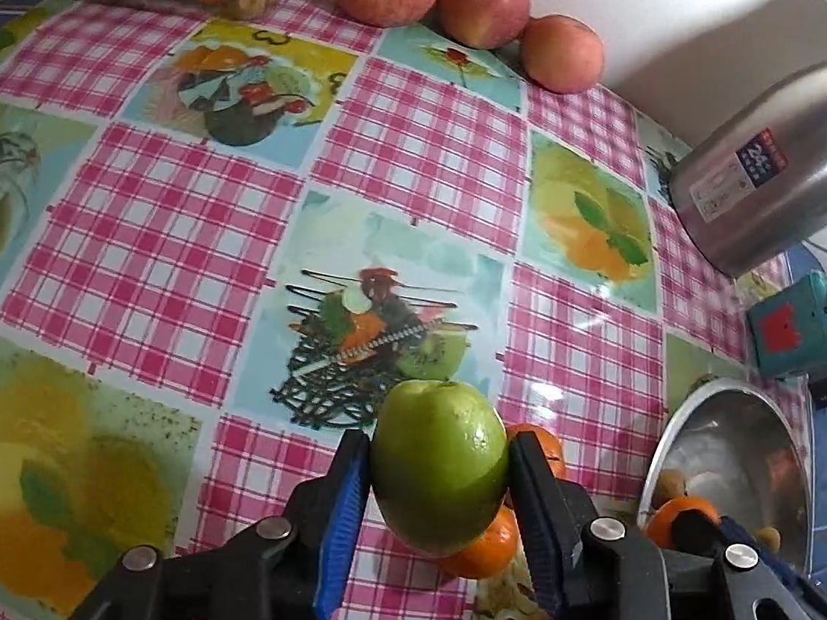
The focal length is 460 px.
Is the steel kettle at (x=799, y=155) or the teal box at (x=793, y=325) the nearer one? The steel kettle is nearer the lens.
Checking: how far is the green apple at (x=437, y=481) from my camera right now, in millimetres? The camera is 102 millimetres from the green apple at (x=437, y=481).
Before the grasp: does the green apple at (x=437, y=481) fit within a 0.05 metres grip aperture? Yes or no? yes
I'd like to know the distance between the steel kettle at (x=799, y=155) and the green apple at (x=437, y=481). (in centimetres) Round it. roughly 36 centimetres
